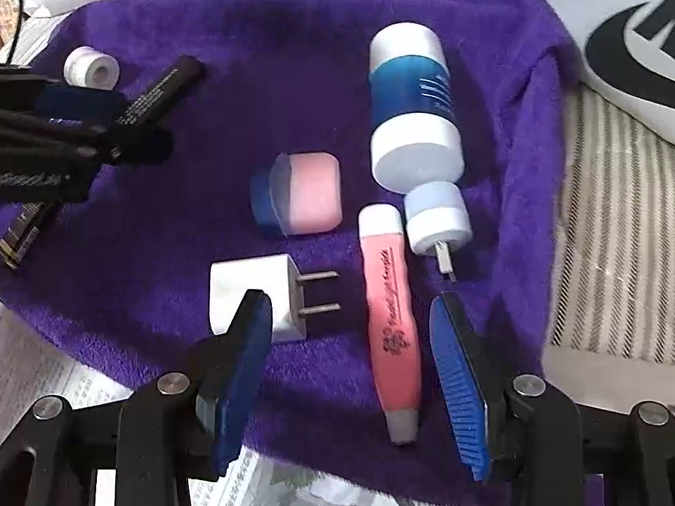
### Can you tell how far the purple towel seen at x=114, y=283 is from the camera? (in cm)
Close to 17 cm.

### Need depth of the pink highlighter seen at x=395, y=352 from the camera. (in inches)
Maybe 5 in.

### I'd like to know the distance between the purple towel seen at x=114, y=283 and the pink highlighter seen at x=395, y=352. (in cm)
It comes to 13 cm.

